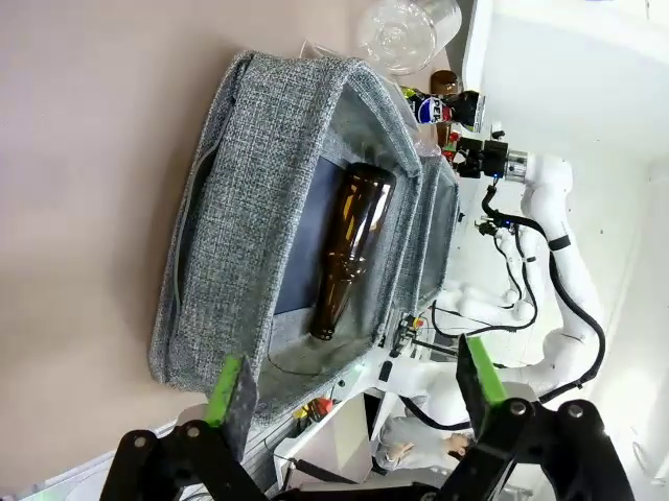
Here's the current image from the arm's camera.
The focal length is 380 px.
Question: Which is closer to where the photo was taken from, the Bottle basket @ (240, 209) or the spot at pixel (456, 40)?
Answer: The Bottle basket @ (240, 209), by the look of it.

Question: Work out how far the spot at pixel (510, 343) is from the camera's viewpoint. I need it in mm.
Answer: Roughly 3133 mm from the viewpoint.

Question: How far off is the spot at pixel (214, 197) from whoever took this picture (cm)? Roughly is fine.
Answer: 19 cm, roughly.

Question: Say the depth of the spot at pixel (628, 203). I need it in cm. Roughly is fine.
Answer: Around 285 cm.

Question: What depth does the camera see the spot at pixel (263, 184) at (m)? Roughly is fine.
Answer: Roughly 0.18 m.

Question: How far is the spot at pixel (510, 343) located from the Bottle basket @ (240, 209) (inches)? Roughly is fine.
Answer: They're about 137 in apart.

